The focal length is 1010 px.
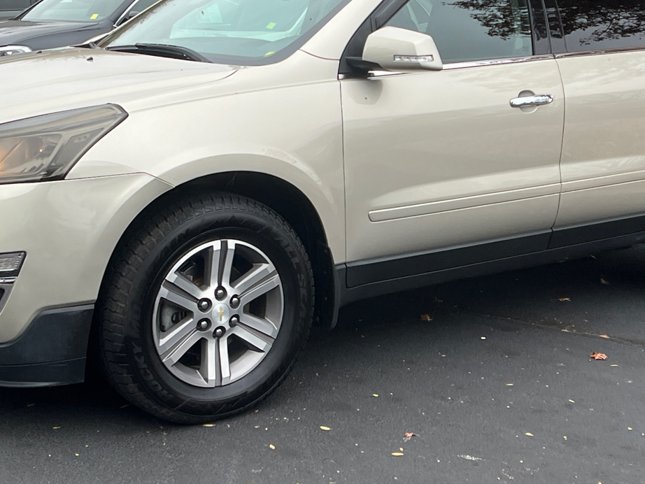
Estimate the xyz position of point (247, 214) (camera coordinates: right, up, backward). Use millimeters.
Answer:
(-266, 98, -3563)

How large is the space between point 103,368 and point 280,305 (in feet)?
2.26

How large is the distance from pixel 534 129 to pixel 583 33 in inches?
23.9

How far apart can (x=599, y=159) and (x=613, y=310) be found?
99 cm

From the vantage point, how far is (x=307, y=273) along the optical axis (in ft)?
12.4

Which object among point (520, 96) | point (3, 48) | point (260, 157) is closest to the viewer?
point (260, 157)

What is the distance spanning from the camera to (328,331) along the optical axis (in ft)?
15.6

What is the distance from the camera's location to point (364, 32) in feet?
12.8

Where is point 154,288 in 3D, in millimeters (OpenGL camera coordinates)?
(-568, -157, -3423)

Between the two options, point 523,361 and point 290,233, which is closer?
point 290,233

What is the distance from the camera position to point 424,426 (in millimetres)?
3733

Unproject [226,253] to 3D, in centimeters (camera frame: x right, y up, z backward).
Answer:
(-34, -4, -357)

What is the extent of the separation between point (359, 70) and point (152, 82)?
31.5 inches

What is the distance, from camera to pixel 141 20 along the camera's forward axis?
488 cm

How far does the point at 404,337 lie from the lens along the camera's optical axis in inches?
185

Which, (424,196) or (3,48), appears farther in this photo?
(3,48)

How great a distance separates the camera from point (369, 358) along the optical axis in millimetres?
4412

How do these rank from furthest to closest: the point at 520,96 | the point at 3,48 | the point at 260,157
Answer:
the point at 3,48, the point at 520,96, the point at 260,157

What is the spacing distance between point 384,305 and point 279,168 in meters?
1.75

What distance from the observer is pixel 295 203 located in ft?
12.6

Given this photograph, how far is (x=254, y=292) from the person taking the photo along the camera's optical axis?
3655mm

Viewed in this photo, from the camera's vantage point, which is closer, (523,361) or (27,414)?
(27,414)

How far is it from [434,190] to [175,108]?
3.85ft
